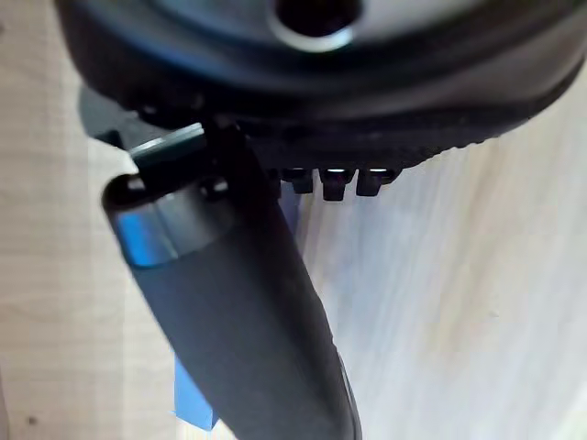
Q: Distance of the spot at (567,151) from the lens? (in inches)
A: 4.1
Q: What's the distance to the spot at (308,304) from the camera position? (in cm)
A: 6.8
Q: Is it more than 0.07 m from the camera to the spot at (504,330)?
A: Yes.
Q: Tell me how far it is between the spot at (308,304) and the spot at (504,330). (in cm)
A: 10.9
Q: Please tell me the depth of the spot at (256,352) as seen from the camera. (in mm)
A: 60
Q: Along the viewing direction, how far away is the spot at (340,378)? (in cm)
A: 8.0
